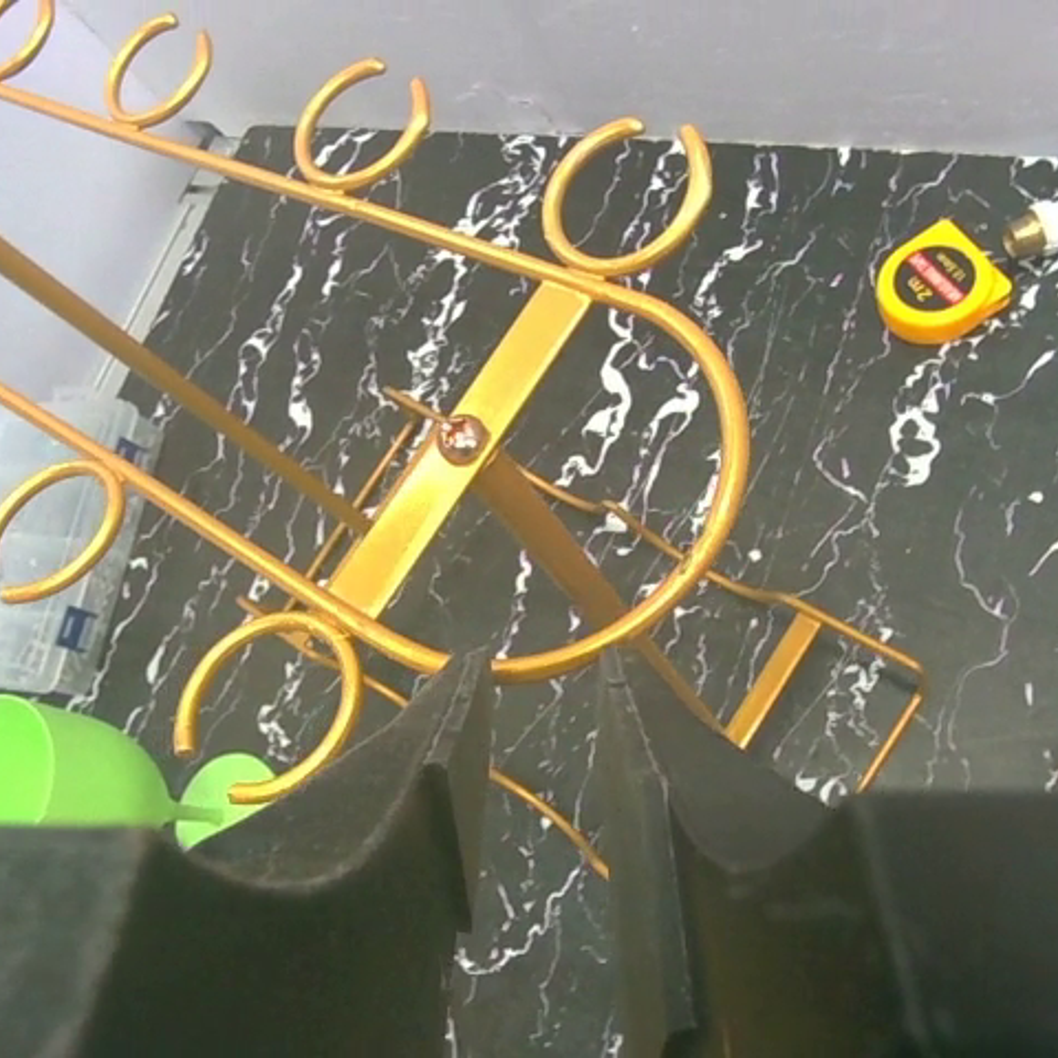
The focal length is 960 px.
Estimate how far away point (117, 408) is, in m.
0.65
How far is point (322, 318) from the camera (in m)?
0.67
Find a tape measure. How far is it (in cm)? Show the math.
Pixel: (946, 287)
Edge pixels: (886, 320), (986, 254)
Span in the image = √((986 - 886)² + (320 - 254)²) = 120 px
Physical span ≈ 5.9 cm
Distance = focal length × physical span / span in the image = 960 × 5.9 / 120 = 47.2 cm
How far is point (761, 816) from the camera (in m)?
0.08
